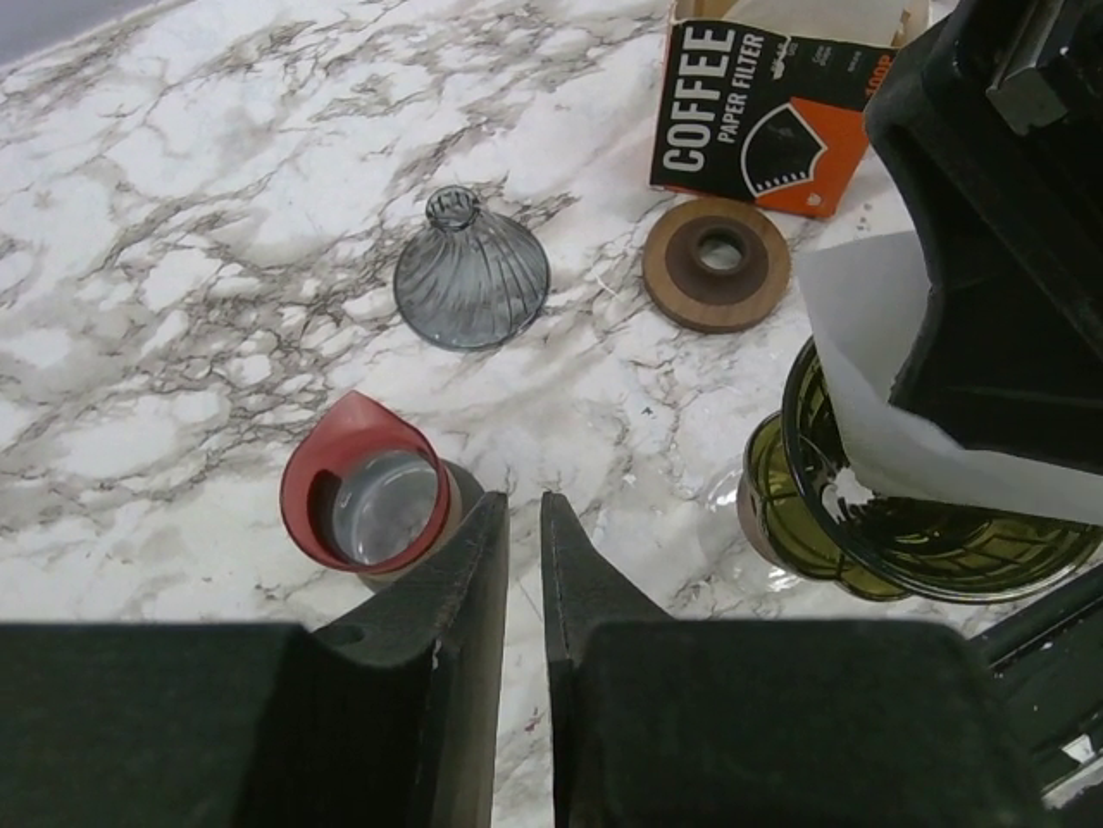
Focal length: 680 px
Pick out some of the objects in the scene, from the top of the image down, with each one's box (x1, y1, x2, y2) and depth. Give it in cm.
coffee paper filter box: [651, 0, 919, 217], 40.9 cm
round wooden coaster: [643, 198, 791, 333], 45.0 cm

